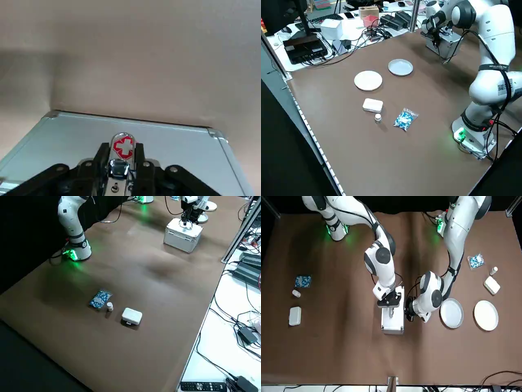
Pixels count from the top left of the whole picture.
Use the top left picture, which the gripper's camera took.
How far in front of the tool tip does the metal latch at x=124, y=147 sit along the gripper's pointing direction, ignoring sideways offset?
8 mm in the pointing direction.
